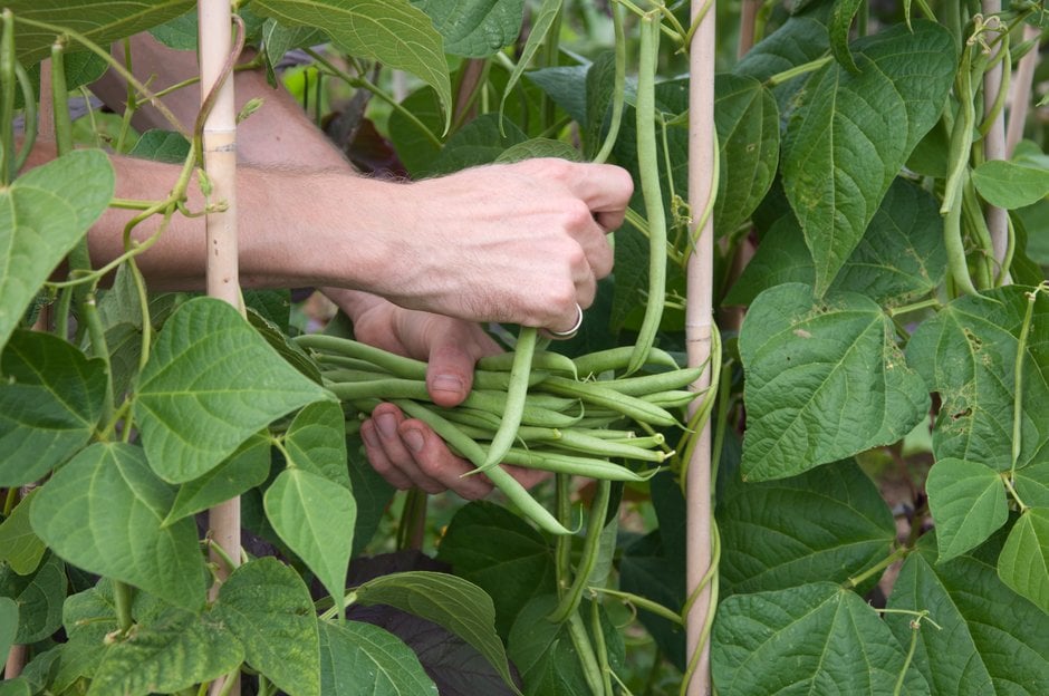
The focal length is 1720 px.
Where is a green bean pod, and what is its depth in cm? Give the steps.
Location: (651, 187)
Endpoints: (647, 13), (647, 358)
Apparent span = 358 - 13 = 345 px
Actual span ~ 14.8 cm
Depth = focal length * actual span / apparent span = 1720 * 14.8 / 345 = 73.8 cm
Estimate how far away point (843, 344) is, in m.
0.80
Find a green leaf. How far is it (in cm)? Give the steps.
Location: (860, 135)
Endpoints: (816, 289), (923, 21)
Apparent span = sqrt((923 - 816)**2 + (289 - 21)**2) = 289 px
Actual span ~ 13.2 cm
Depth = focal length * actual span / apparent span = 1720 * 13.2 / 289 = 78.6 cm
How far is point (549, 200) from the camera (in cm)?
71.4
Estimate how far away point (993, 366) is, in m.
0.79
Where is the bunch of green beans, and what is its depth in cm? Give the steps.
Location: (542, 417)
Endpoints: (325, 380), (680, 424)
Apparent span = sqrt((680 - 325)**2 + (424 - 380)**2) = 358 px
Actual span ~ 15.4 cm
Depth = focal length * actual span / apparent span = 1720 * 15.4 / 358 = 74.0 cm
